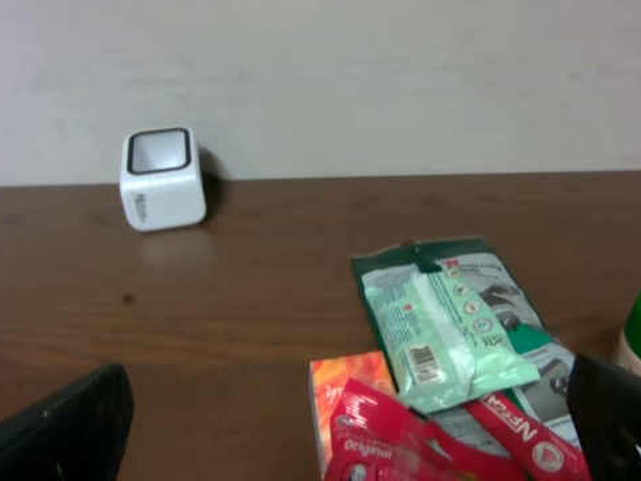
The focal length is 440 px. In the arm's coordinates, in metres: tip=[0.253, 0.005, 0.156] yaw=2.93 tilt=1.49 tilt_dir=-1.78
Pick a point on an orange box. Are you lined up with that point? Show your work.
Orange box: at (362, 366)
Where the gripper would land if lowered vertically: below the image
Offset right in the image ≈ 0.006 m
Offset up in the image ≈ 0.139 m
Image right, in the arm's axes = (cos(yaw), sin(yaw)) = (cos(2.93), sin(2.93)) = (-0.978, 0.210)
Image up, in the arm's axes = (-sin(yaw), cos(yaw)) = (-0.210, -0.978)
Move = offset right * image right + offset up * image up = 0.006 * (-0.978, 0.210) + 0.139 * (-0.210, -0.978) = (-0.035, -0.135) m
Goal = tip + move = (0.253, 0.005) + (-0.035, -0.135) = (0.218, -0.130) m
Distance to move = sqrt((-0.035)^2 + (-0.135)^2) = 0.139 m
Lined up (within 0.02 m)? 0.139 >= 0.02, so no
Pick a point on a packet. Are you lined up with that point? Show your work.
Packet: at (454, 360)
Where the gripper would land if lowered vertically: below the image
Offset right in the image ≈ 0.061 m
Offset up in the image ≈ 0.127 m
Image right, in the arm's axes = (cos(yaw), sin(yaw)) = (cos(2.93), sin(2.93)) = (-0.978, 0.210)
Image up, in the arm's axes = (-sin(yaw), cos(yaw)) = (-0.210, -0.978)
Move = offset right * image right + offset up * image up = 0.061 * (-0.978, 0.210) + 0.127 * (-0.210, -0.978) = (-0.086, -0.111) m
Goal = tip + move = (0.253, 0.005) + (-0.086, -0.111) = (0.167, -0.106) m
Distance to move = sqrt((-0.086)^2 + (-0.111)^2) = 0.140 m
Lined up (within 0.02 m)? 0.140 >= 0.02, so no
